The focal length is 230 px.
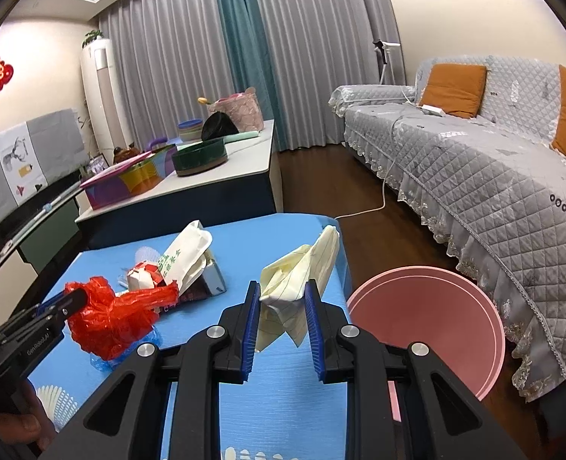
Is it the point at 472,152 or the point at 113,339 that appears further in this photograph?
the point at 472,152

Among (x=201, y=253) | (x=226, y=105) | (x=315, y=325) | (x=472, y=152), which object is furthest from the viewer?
(x=226, y=105)

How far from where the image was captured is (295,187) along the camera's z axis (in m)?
1.43

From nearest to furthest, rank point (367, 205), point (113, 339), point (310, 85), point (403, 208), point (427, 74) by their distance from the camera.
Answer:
point (113, 339) < point (403, 208) < point (367, 205) < point (427, 74) < point (310, 85)

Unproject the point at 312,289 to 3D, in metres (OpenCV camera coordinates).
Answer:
(0.015, 0.029, 0.111)

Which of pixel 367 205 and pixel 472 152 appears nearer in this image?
pixel 472 152

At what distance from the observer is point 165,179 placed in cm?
55.5

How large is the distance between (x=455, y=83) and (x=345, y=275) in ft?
4.41

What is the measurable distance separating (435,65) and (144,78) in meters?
2.57

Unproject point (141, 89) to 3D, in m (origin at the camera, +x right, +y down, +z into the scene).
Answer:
(-1.446, -1.451, 1.744)

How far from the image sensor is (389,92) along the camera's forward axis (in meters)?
1.44

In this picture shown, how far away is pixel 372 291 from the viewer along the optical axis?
33.1cm

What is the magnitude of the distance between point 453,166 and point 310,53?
189.7 centimetres

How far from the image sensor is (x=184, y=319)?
282 millimetres

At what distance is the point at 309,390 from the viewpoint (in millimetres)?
183

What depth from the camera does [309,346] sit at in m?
0.23

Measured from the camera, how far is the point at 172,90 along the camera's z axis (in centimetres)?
181.2

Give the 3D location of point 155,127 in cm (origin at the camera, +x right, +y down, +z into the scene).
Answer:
(-131.7, -106.4, 198.6)

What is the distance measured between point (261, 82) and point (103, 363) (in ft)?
7.26

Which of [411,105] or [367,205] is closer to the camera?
[367,205]

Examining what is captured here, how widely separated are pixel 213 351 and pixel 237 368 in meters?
0.01

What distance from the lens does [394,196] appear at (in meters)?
1.11

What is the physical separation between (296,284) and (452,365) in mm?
402
